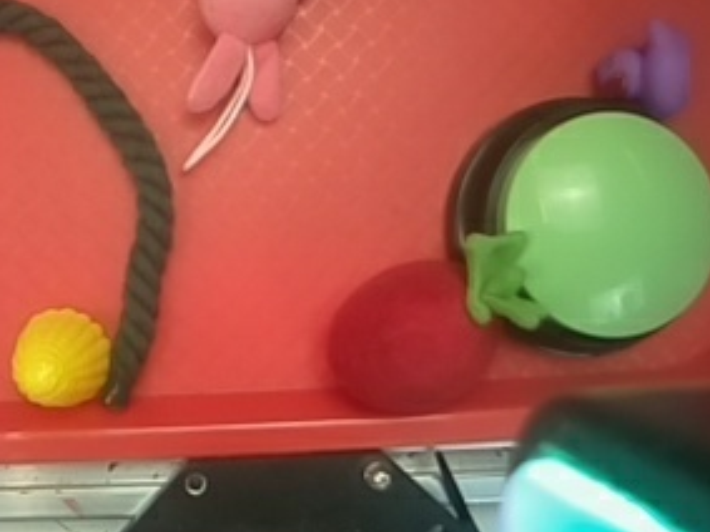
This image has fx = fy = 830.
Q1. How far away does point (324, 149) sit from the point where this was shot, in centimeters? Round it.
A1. 28 centimeters

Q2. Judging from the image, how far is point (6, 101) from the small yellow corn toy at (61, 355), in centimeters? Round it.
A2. 9 centimeters

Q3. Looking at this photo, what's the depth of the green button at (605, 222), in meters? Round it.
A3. 0.26 meters

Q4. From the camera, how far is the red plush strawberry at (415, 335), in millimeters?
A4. 247 millimeters

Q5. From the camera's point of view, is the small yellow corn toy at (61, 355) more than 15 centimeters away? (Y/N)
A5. Y

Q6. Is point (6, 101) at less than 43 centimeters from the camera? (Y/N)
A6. Y

